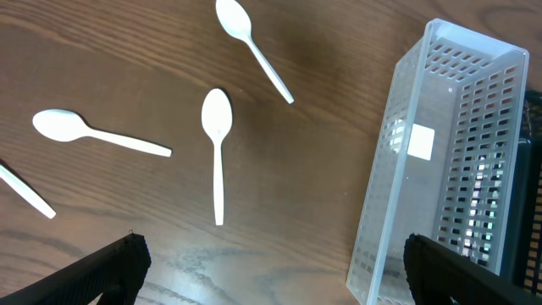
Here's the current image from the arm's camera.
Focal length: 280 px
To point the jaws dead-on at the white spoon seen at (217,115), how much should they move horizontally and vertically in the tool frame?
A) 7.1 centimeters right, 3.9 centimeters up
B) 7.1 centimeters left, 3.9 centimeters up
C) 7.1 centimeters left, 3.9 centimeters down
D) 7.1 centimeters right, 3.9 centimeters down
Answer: C
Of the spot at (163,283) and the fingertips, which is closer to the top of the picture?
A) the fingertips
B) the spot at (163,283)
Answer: A
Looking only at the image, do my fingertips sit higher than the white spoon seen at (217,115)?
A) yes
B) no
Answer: B
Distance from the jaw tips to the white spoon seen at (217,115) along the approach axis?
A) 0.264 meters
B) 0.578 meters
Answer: A
